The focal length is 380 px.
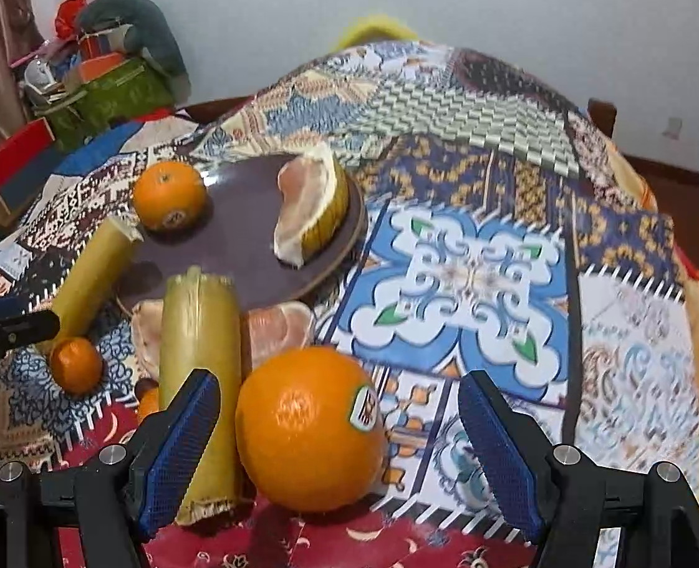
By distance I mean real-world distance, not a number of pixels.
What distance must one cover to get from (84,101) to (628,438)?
174.1 centimetres

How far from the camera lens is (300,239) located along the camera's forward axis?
9.04 inches

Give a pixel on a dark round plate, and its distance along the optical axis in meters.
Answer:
[236, 235], 0.275 meters

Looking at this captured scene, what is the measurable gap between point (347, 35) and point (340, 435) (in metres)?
1.468

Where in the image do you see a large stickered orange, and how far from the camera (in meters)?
(311,429), 0.119 meters

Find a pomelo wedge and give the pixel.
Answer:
[311,211]

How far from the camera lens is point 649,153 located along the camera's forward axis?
1.194 metres

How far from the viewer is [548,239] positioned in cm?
24.0

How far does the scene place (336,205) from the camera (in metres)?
0.242

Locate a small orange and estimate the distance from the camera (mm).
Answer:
(75,365), 186 mm

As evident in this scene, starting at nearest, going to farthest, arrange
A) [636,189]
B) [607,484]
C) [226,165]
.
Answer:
1. [607,484]
2. [226,165]
3. [636,189]

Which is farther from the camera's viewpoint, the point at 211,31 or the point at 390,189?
the point at 211,31

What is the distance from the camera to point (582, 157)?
1.188ft

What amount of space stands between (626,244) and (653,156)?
5.078 ft

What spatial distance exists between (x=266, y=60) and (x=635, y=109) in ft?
4.922

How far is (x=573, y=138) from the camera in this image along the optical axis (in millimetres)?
403

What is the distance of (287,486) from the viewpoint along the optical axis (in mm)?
119

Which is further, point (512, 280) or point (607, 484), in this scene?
point (512, 280)

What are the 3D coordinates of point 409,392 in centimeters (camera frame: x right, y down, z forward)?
(2.8, 5.0, 17.3)

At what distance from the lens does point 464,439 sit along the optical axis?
0.513 ft

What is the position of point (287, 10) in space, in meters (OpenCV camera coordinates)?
(-0.227, -1.032, 1.181)
